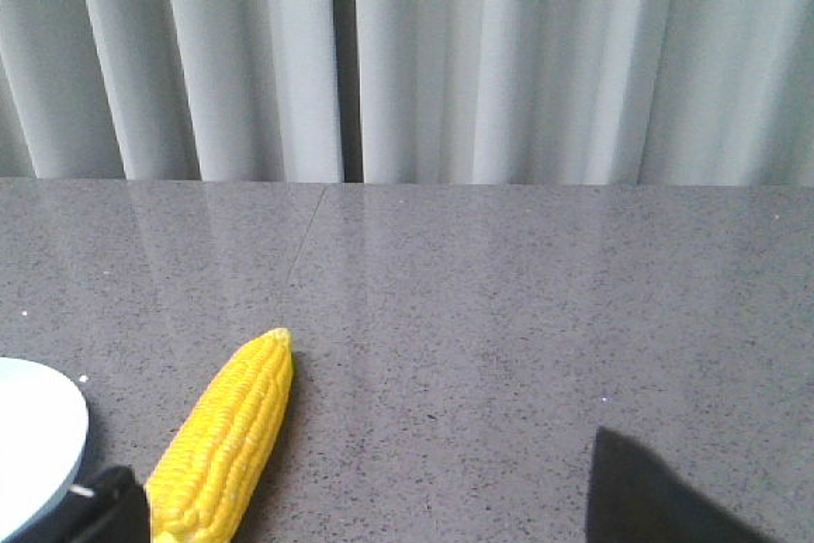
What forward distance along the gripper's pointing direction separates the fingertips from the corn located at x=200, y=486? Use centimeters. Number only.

17.2

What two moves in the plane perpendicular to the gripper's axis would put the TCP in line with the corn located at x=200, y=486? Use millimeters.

left 77 / down 111

